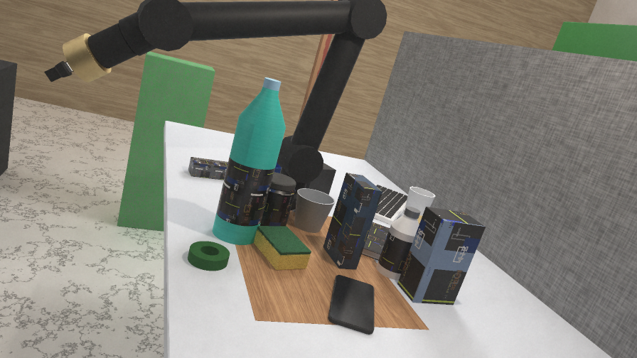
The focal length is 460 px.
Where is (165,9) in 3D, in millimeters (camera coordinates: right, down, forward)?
(-269, -298, 800)

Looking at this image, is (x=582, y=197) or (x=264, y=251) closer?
(x=264, y=251)

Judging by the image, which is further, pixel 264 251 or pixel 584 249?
pixel 584 249

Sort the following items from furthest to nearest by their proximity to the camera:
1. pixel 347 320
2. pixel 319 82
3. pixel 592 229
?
pixel 319 82 > pixel 592 229 > pixel 347 320

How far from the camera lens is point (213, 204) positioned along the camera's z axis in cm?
101.1

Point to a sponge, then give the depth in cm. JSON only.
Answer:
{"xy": [281, 247], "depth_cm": 81.7}

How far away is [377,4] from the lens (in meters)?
1.012

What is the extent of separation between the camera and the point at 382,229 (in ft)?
3.658

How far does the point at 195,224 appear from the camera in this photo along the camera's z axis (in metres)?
0.895

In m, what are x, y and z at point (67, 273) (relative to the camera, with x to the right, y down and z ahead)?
(-0.962, 0.362, 1.749)

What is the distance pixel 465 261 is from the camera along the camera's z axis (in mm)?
842

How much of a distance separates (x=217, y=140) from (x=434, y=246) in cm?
94.4

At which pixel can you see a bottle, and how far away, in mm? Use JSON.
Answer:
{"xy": [250, 167], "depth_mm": 817}

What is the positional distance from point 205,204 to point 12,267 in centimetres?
115.4

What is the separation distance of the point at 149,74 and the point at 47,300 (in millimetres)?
992

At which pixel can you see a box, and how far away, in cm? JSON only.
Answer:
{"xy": [352, 220], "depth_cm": 86.3}

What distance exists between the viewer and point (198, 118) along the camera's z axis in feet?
6.986

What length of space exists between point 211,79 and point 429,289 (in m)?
1.570

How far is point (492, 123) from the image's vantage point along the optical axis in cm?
124.0

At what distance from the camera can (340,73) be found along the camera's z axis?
105.5cm
